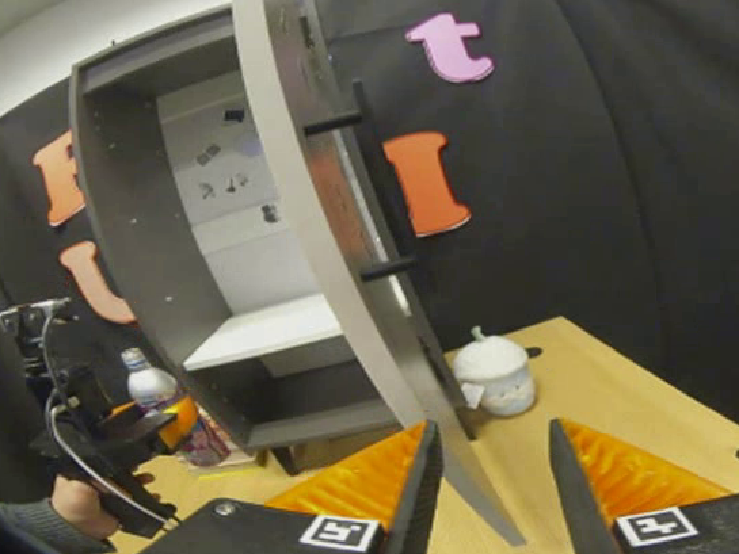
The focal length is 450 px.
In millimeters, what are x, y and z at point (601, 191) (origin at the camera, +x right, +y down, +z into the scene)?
(686, -295, 1130)

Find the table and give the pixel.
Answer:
(590, 398)

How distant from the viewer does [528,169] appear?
112.4 cm

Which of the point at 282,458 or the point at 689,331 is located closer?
the point at 282,458

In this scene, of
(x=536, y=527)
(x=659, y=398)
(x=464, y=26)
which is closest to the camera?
(x=536, y=527)

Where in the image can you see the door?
(319,209)

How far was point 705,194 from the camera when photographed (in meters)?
0.88

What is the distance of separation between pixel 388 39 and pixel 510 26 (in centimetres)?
36.2

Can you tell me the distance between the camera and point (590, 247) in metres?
1.19

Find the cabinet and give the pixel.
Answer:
(156,236)

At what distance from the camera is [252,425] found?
779mm

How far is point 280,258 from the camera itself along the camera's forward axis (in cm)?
94.0

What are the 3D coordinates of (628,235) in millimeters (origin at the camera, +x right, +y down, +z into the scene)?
(805, -149, 1166)

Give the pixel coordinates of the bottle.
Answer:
(149, 385)

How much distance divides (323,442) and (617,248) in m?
1.07

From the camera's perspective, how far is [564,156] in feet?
3.63

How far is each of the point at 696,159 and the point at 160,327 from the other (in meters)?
1.31

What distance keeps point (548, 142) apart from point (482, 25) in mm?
449

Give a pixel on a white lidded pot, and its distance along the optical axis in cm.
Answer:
[494, 374], 81.7 cm

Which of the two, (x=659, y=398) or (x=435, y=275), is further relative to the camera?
(x=435, y=275)

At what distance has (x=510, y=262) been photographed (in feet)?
4.00

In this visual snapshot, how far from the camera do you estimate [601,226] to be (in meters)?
1.16
